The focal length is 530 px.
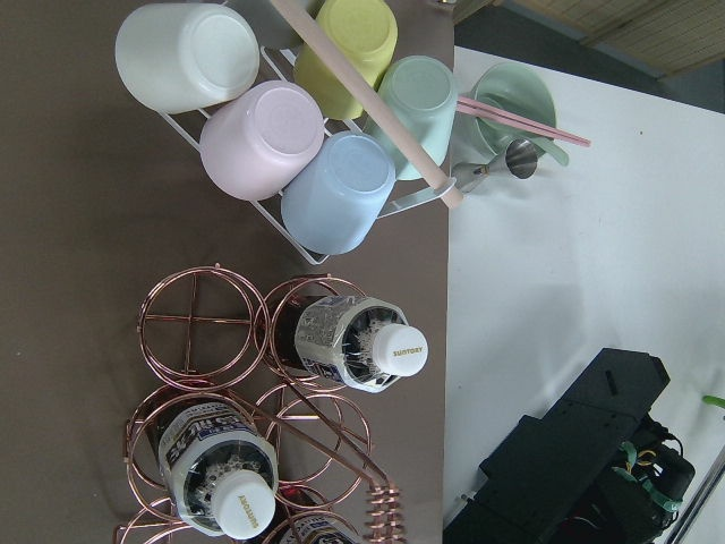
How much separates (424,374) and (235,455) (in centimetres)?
29.1

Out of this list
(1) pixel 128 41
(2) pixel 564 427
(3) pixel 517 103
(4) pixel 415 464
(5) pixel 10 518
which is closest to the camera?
(1) pixel 128 41

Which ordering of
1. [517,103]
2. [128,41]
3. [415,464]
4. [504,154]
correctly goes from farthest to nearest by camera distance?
[517,103] → [504,154] → [415,464] → [128,41]

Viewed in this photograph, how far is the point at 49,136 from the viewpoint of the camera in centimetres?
42.7

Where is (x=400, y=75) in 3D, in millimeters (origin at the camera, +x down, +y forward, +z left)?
(-146, 385, -27)

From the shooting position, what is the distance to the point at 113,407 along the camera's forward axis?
441mm

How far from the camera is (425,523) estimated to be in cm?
55.1

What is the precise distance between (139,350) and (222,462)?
0.194 meters

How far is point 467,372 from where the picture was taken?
0.702m

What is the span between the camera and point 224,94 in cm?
33.9

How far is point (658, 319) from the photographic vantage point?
855 millimetres

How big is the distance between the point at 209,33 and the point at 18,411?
1.064ft

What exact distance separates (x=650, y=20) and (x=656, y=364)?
4.745ft

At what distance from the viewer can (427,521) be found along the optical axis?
0.552m

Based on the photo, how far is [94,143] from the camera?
0.441 metres

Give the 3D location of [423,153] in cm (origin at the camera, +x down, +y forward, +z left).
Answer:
(-8.4, 36.4, -4.1)

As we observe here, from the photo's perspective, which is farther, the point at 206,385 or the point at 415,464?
the point at 415,464

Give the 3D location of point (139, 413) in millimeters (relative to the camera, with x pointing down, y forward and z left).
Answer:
(114, 435, 184)

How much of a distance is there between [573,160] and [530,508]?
49.3 cm

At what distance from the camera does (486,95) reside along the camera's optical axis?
2.294 feet

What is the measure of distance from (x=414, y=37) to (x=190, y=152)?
26.4 cm

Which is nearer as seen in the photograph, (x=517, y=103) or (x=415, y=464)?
(x=415, y=464)

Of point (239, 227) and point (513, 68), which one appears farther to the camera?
point (513, 68)
